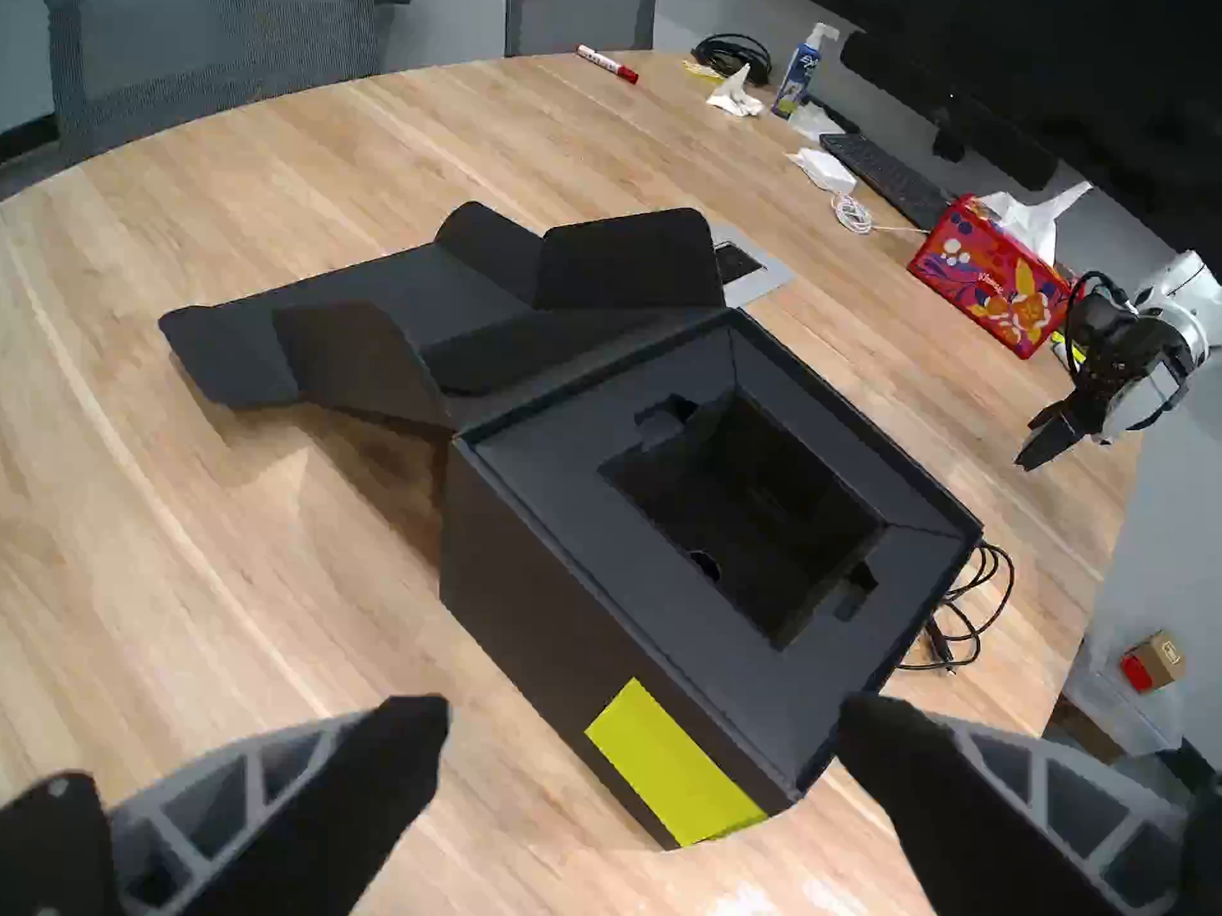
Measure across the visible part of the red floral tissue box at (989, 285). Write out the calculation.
True size ≈ 11.9 cm
Opposite edges: (967, 313), (1021, 245)
Size in pixels = sqrt((1021 - 967)^2 + (313 - 245)^2) = 87 px
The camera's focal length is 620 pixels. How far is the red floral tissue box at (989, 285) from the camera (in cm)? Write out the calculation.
Distance = focal length * true size / size in pixels = 620 * 11.9 / 87 = 84.8 cm
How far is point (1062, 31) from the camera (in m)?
0.84
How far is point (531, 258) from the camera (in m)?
0.52
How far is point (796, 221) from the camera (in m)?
0.87
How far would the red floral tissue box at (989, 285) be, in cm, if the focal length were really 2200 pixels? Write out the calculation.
Distance = focal length * true size / size in pixels = 2200 * 11.9 / 87 = 300.9 cm
